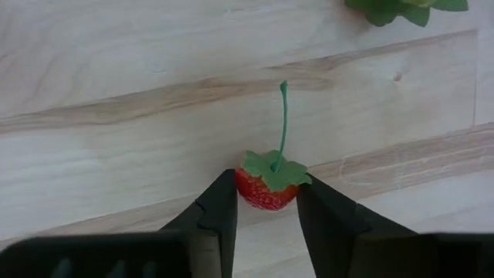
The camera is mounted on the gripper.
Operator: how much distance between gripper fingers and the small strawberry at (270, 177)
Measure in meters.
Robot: roughly 0.02 m
